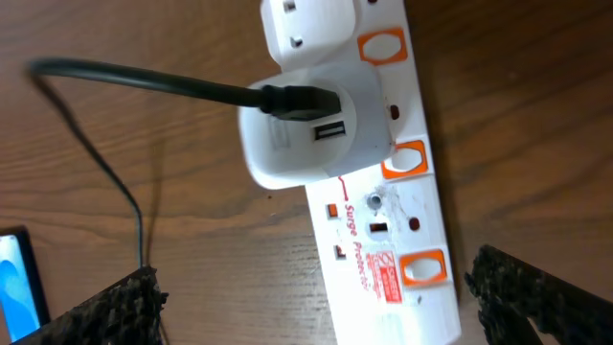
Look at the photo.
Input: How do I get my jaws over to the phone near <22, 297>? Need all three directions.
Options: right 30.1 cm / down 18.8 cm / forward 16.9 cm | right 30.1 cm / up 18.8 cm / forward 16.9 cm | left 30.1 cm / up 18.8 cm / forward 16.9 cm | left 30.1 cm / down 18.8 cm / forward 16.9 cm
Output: left 30.1 cm / down 18.8 cm / forward 16.9 cm
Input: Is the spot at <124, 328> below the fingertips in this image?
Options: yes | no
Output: yes
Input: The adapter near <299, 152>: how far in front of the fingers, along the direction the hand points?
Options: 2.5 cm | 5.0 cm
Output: 5.0 cm
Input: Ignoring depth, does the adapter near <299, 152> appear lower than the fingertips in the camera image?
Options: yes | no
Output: no
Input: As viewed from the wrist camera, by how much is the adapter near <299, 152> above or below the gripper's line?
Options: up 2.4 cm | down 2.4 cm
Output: up 2.4 cm
